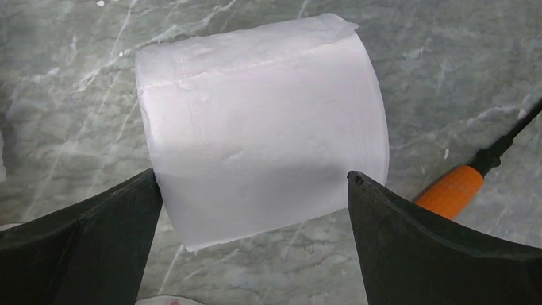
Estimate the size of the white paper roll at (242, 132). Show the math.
Real size: about 10.1 cm
Endpoints: (149, 153), (381, 101)
Size in pixels = sqrt((381 - 149)^2 + (153 - 101)^2) = 238 px
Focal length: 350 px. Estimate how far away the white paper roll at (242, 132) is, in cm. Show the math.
Depth = focal length * real size / size in pixels = 350 * 10.1 / 238 = 14.9 cm
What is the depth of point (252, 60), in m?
0.145
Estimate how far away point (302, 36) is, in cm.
15.5
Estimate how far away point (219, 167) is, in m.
0.140
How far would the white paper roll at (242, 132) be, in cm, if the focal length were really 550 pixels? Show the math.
Depth = focal length * real size / size in pixels = 550 * 10.1 / 238 = 23.3 cm
